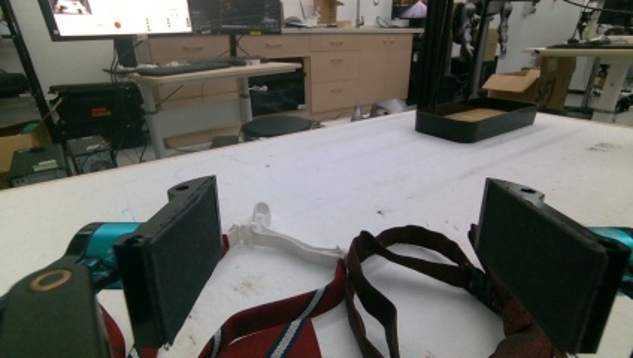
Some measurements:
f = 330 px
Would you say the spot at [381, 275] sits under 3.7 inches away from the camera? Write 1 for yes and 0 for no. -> 0
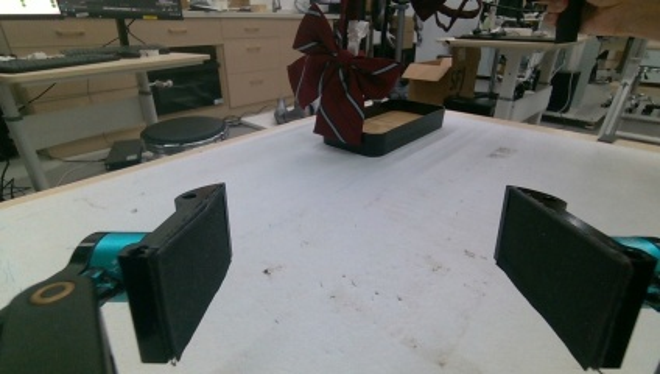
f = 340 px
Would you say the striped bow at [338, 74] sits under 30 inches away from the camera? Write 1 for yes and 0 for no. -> 1
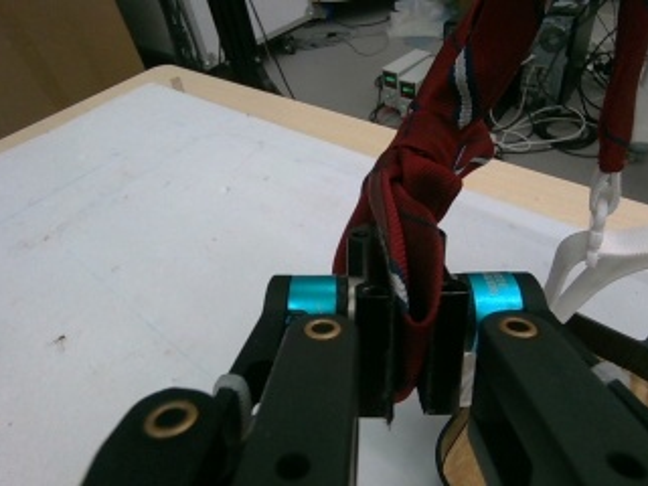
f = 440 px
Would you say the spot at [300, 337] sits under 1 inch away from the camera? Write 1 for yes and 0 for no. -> 0
